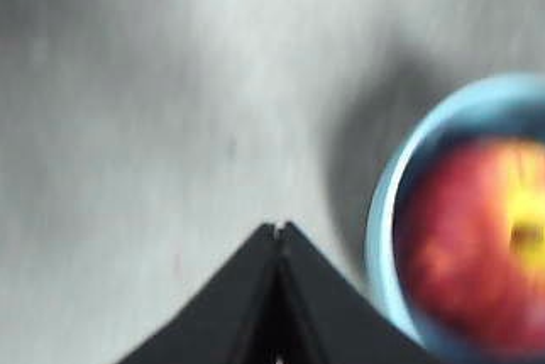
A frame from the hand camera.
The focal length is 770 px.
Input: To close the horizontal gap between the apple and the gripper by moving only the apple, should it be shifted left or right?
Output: Left
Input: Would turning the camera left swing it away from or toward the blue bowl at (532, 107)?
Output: Away from
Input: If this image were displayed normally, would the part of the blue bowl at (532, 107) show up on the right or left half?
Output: Right
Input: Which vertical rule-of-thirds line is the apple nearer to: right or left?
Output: Right
